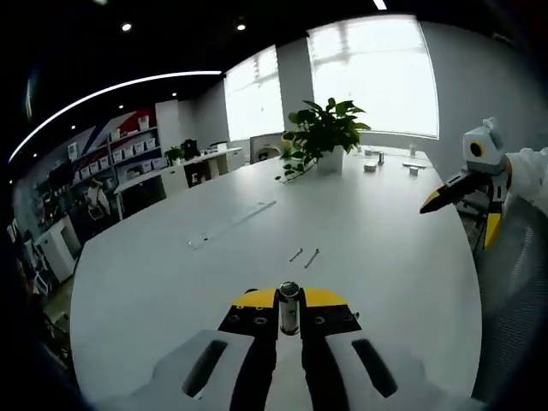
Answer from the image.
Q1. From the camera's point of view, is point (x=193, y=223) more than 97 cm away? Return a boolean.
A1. false

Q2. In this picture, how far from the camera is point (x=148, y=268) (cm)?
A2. 31.7

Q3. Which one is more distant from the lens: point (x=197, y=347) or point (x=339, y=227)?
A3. point (x=339, y=227)

